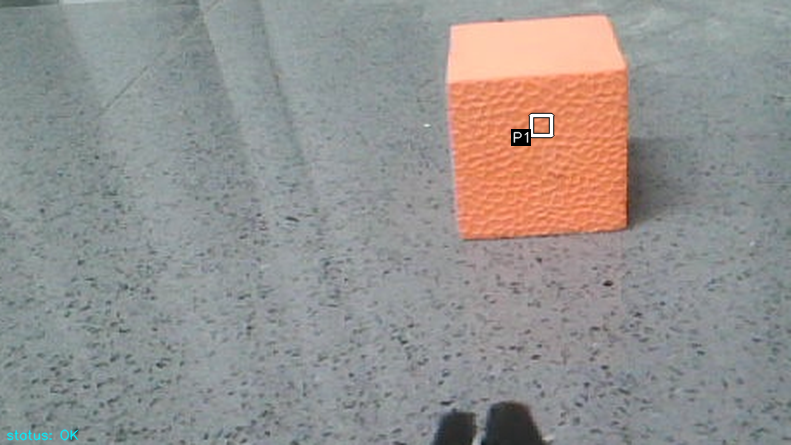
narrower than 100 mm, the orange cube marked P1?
Yes
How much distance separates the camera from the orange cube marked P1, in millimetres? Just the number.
280
